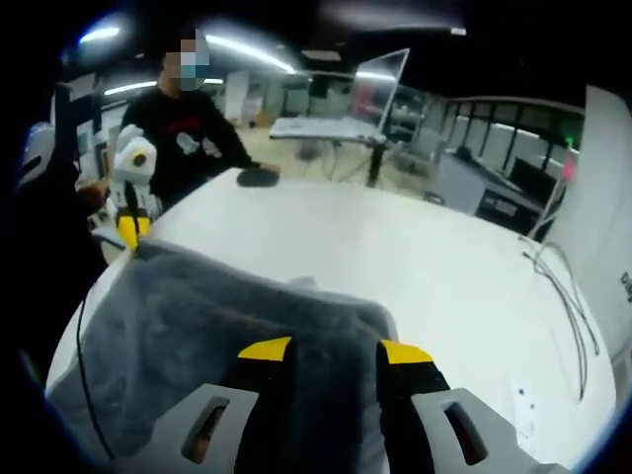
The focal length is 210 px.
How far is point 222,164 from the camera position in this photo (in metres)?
0.80

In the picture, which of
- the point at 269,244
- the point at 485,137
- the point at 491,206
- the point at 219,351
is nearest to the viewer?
the point at 219,351

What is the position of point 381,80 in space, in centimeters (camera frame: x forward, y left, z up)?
(40.5, -13.6, 42.6)

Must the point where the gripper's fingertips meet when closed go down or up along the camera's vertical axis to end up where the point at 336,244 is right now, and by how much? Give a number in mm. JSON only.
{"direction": "up", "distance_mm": 57}

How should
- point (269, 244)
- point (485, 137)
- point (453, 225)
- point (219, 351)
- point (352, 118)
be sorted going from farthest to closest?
point (485, 137) > point (352, 118) > point (453, 225) > point (269, 244) > point (219, 351)

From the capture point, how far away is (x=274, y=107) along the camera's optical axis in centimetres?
348.3

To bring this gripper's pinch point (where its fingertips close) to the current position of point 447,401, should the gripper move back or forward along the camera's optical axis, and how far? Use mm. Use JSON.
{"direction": "back", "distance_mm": 81}

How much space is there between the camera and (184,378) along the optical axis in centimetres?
11.3

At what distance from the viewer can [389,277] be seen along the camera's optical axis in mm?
268

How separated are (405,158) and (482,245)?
3229 mm

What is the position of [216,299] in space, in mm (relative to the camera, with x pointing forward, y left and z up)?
(176, 108, -52)

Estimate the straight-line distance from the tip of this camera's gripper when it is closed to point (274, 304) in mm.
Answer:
87

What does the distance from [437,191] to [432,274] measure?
2.41 meters

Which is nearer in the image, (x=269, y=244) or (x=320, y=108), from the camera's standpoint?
(x=269, y=244)

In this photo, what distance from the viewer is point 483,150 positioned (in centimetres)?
313.0

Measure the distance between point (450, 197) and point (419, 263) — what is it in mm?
2184

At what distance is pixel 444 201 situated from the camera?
7.006ft

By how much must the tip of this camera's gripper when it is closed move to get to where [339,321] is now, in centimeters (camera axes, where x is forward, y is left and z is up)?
(5.7, 0.2, -1.5)

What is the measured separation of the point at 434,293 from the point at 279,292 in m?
0.20

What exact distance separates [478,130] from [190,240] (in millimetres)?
5110

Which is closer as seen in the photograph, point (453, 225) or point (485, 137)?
point (453, 225)

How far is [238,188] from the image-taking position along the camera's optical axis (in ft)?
1.40

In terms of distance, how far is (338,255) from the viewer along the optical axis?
0.29 meters

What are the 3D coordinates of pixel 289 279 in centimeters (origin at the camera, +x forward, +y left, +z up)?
(24.3, 4.6, -4.1)

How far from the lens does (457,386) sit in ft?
0.48

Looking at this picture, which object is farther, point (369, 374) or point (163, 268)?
point (163, 268)

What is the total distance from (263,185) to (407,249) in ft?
1.07
